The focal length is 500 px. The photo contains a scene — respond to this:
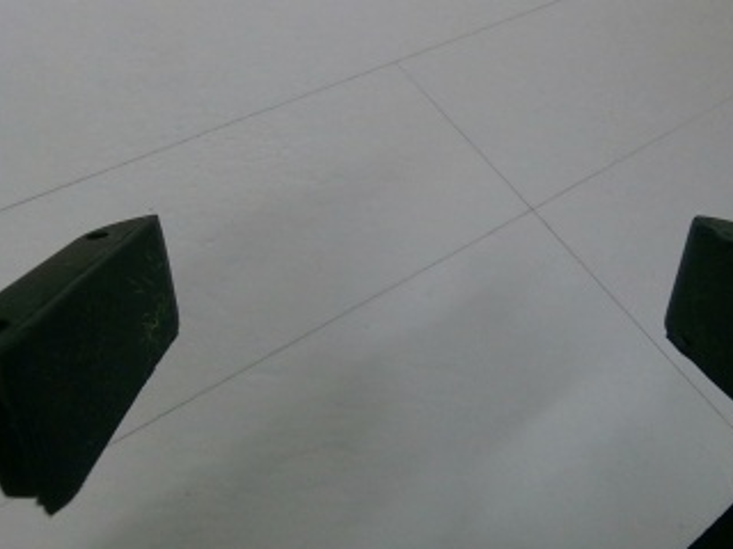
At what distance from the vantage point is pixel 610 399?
0.484 ft

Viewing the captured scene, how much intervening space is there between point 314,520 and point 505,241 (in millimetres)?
108

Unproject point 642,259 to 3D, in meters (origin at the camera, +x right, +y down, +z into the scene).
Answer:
(0.099, -0.005, 0.173)

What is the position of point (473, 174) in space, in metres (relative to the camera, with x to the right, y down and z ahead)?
(0.041, -0.038, 0.189)

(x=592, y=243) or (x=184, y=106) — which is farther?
(x=184, y=106)

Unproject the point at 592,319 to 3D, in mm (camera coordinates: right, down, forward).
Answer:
(75, 15, 161)

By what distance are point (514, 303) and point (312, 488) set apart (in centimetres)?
8.5

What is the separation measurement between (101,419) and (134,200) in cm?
12.4

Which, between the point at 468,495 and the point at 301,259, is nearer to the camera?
the point at 468,495

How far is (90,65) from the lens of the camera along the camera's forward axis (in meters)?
0.206

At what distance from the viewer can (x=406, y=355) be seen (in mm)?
152

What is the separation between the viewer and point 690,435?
14.3 centimetres

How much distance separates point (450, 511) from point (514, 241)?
92 millimetres

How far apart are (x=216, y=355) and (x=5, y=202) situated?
0.310 ft

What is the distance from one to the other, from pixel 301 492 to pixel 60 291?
0.091 metres

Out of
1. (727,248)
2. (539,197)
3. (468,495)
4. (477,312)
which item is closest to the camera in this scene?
(727,248)

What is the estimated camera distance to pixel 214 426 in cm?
14.0

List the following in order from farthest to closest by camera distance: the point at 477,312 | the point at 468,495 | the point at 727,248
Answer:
1. the point at 477,312
2. the point at 468,495
3. the point at 727,248

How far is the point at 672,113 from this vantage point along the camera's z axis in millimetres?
210

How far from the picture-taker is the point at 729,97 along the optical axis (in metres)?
0.215

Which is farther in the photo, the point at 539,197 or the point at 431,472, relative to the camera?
the point at 539,197

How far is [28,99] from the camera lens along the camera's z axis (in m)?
0.195

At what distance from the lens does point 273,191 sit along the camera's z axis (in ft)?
0.591
